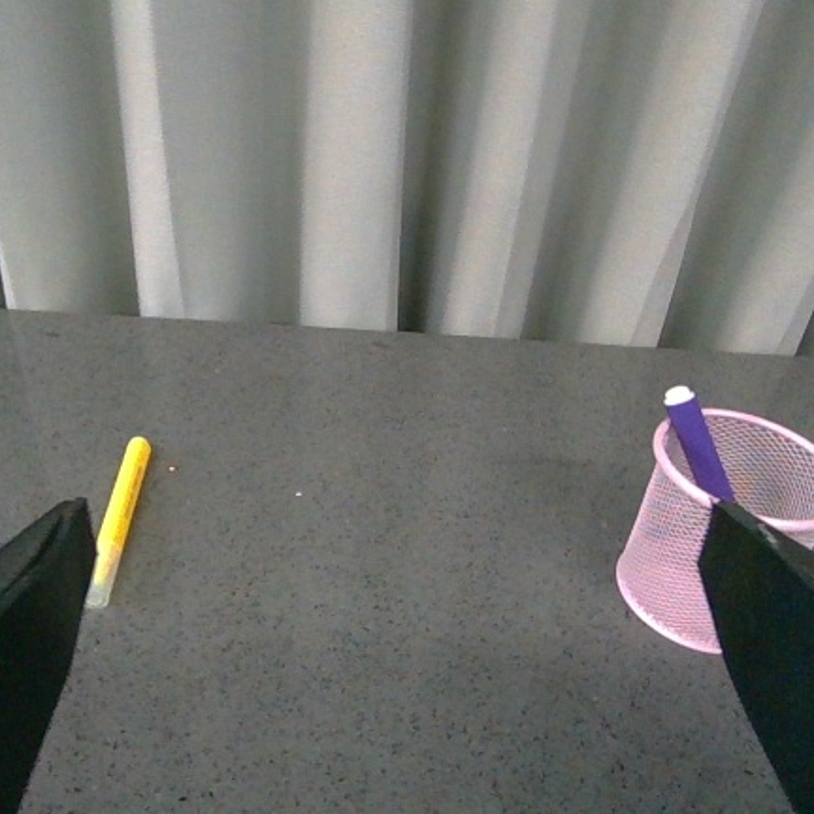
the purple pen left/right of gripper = right
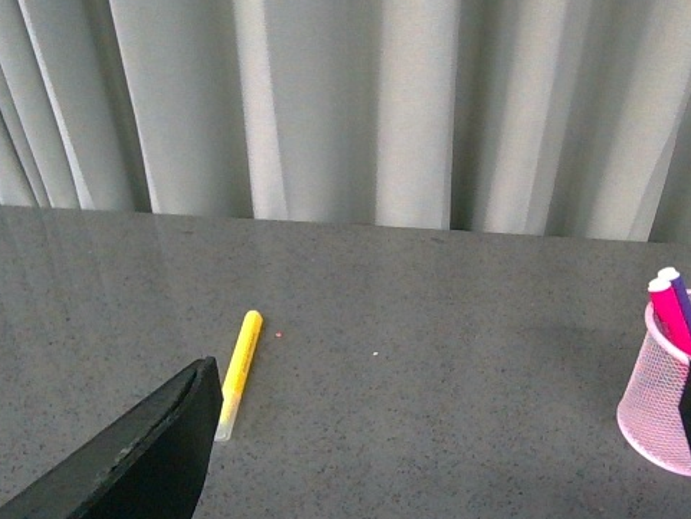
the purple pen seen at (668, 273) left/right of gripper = right
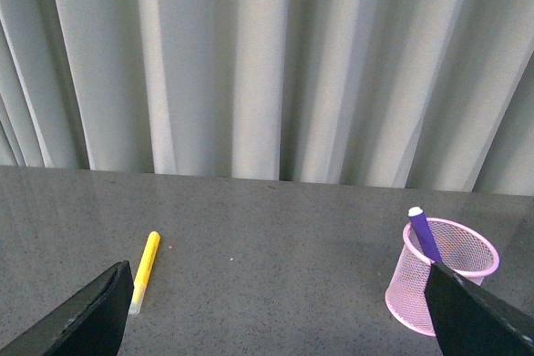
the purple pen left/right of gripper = right
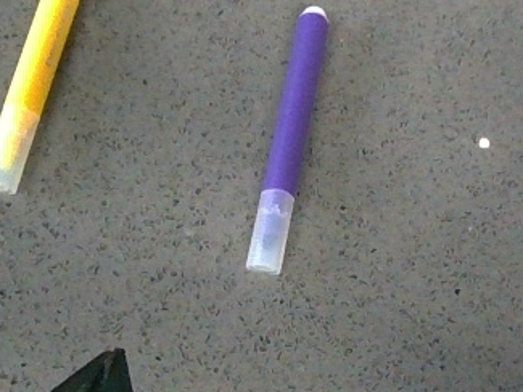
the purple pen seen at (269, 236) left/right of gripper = left
